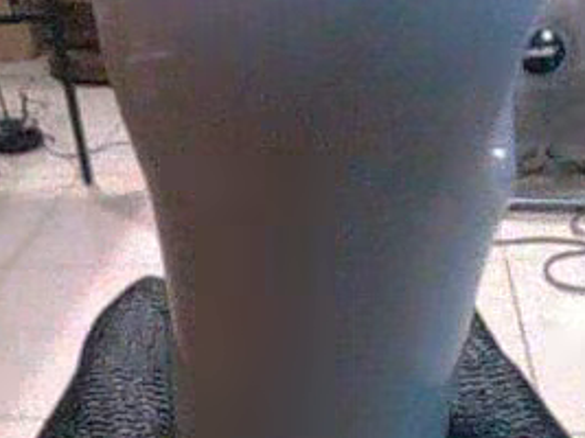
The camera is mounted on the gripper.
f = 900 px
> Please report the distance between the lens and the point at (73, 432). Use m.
Estimated at 0.064 meters.
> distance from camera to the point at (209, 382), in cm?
Roughly 5.7 centimeters from the viewpoint.
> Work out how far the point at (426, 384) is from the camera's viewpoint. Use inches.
Somewhere near 2.3 inches.
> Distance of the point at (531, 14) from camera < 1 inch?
No.
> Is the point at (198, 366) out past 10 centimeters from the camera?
No.
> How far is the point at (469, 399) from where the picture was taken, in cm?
Looks like 7.1 centimeters.
